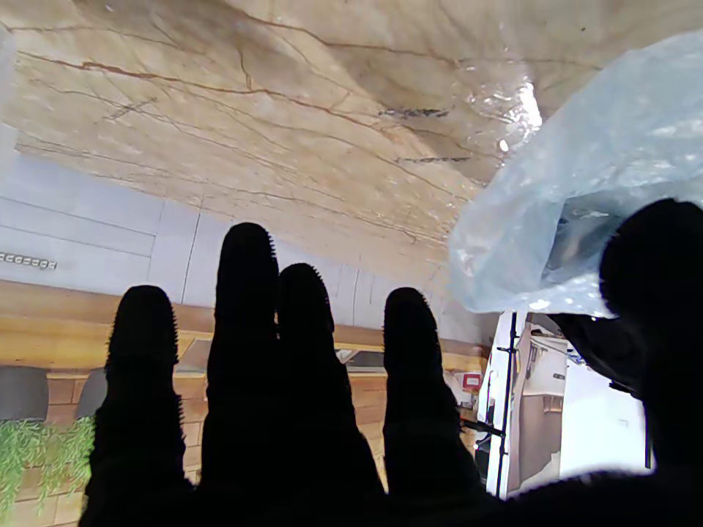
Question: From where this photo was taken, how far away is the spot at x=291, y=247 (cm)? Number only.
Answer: 59.7

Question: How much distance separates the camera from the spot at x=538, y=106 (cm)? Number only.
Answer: 18.2

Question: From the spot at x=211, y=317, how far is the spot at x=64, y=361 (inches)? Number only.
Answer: 7.0

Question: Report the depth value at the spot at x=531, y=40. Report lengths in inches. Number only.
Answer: 5.7

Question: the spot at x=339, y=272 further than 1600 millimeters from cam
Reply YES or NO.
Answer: NO

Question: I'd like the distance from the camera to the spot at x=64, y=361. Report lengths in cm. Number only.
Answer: 38.4

